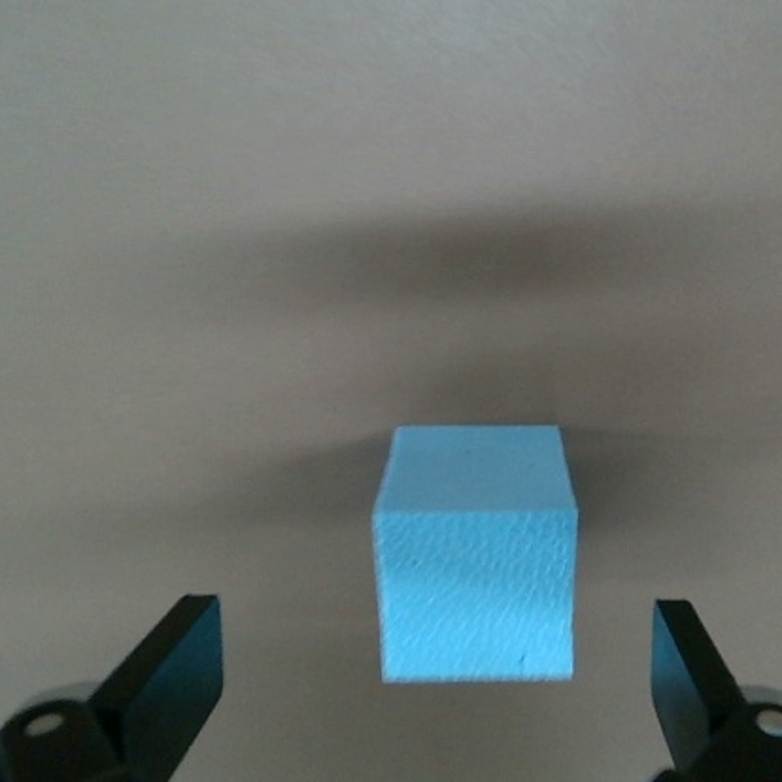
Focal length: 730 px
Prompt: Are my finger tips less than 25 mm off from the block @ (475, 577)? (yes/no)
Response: no

